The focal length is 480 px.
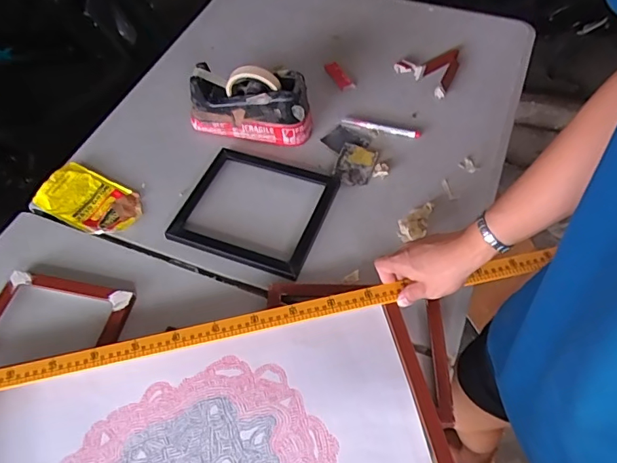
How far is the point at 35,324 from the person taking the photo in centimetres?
65.7

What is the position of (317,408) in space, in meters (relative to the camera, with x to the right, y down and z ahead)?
(0.010, 0.208, 0.566)

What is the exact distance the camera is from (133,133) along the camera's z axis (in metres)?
0.870

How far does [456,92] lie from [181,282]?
0.587m

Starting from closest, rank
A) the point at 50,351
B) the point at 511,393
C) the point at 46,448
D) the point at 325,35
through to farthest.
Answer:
the point at 511,393
the point at 46,448
the point at 50,351
the point at 325,35

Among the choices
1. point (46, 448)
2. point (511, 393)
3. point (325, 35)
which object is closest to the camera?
point (511, 393)

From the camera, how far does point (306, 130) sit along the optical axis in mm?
821

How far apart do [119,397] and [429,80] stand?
740 mm

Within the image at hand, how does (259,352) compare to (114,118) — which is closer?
(259,352)

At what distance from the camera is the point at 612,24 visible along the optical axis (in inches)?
69.11

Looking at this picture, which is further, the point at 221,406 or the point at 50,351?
the point at 50,351

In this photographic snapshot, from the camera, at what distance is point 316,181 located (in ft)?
2.542

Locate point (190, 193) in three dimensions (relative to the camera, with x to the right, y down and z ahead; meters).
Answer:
(-0.188, -0.060, 0.765)

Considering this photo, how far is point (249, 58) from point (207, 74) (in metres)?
0.271

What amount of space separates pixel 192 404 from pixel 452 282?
33.7cm

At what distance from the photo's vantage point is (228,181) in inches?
30.55

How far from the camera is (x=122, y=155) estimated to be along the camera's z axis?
32.32 inches

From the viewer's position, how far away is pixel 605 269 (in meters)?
0.337

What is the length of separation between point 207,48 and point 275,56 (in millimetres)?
143

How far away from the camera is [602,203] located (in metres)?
0.347

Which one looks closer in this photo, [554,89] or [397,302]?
[397,302]

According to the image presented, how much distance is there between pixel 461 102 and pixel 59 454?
806 millimetres

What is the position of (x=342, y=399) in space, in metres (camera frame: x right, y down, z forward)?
(0.040, 0.199, 0.571)
